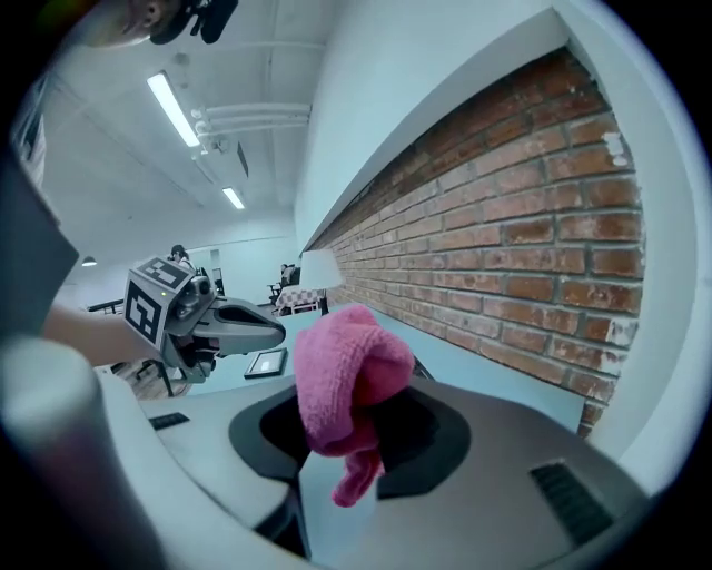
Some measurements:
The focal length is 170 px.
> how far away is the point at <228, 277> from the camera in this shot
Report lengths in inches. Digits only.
173.6
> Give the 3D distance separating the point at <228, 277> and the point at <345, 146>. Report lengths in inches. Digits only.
211.5
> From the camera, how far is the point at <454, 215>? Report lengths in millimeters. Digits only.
413
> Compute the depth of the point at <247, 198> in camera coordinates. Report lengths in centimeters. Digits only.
381.0
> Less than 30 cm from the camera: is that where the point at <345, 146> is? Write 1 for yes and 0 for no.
0
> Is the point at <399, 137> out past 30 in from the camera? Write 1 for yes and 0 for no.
0
